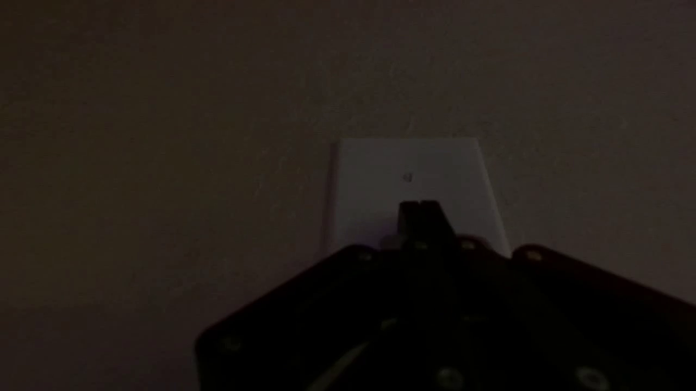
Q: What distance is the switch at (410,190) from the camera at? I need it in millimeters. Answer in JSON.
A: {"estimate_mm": 201}
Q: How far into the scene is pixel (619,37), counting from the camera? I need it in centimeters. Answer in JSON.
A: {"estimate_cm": 29.6}
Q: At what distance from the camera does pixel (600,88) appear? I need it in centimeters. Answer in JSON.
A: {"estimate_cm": 25.3}
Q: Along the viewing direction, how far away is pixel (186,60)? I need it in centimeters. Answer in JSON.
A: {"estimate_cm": 29.9}
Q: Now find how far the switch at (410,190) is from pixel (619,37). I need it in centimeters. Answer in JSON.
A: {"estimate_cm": 22.5}
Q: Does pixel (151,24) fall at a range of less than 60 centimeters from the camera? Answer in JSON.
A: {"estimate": true}
